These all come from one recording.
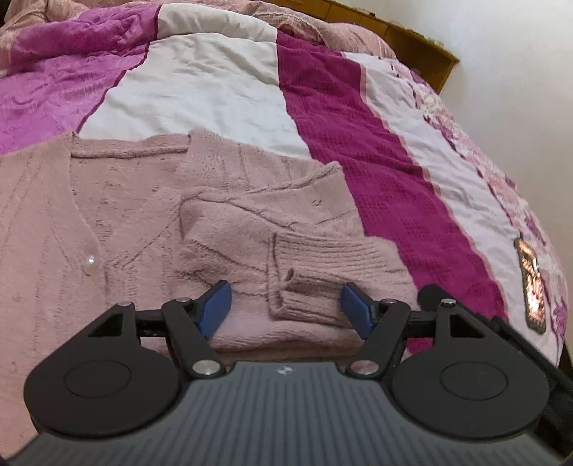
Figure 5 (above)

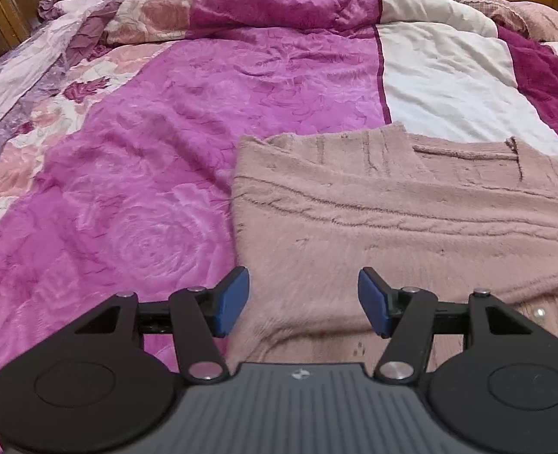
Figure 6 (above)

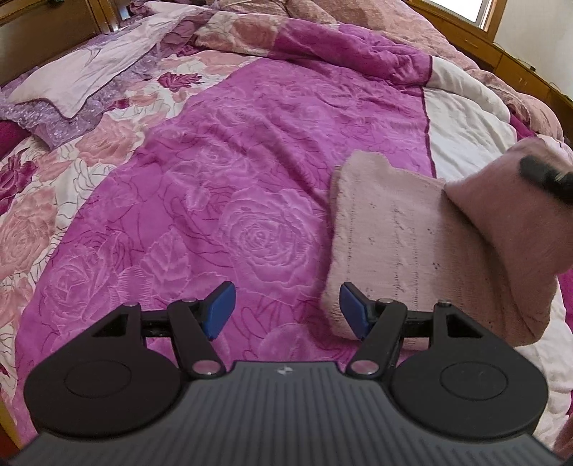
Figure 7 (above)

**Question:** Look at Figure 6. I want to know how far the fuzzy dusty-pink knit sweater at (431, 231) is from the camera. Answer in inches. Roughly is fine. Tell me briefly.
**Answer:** 9 in or so.

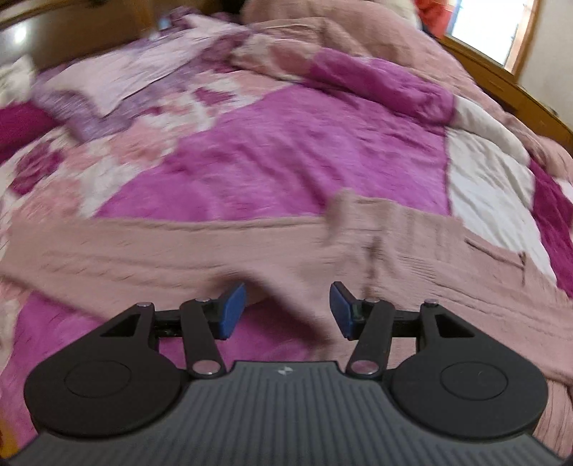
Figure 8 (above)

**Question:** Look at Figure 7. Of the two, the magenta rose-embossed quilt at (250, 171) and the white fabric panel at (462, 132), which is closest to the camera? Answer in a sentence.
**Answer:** The magenta rose-embossed quilt sits closer.

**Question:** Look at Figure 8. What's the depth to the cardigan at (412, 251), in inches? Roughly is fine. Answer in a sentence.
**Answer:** It's roughly 11 in from the lens.

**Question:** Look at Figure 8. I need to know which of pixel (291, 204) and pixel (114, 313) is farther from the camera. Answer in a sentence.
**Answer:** Pixel (291, 204) is the farther one.

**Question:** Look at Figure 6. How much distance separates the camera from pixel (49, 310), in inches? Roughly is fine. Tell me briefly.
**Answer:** 8 in, roughly.

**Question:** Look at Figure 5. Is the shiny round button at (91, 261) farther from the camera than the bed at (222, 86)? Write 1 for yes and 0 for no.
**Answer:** 0

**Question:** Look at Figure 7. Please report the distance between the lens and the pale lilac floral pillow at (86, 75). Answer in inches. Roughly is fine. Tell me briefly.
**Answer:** 13 in or so.

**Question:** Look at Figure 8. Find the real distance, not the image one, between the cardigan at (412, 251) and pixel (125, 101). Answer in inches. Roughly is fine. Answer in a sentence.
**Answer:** It comes to 21 in.

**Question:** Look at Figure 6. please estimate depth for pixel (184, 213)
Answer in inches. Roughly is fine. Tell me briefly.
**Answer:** 10 in, roughly.

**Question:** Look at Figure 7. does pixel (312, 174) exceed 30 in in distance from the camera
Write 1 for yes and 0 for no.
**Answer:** 0

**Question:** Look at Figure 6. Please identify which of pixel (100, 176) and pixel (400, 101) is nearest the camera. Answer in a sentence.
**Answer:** It looks like pixel (100, 176) is nearer.

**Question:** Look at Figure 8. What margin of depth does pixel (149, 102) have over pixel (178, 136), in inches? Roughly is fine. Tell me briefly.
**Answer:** About 2 in.

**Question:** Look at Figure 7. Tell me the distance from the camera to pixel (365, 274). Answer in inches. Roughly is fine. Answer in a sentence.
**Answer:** It's about 9 in away.

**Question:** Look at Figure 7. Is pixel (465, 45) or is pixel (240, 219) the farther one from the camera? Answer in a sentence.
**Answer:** It would be pixel (465, 45).

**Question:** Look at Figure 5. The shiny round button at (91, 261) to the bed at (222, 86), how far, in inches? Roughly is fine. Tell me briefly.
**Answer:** About 13 in apart.

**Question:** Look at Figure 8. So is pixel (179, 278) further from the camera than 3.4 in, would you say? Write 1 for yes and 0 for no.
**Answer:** 1

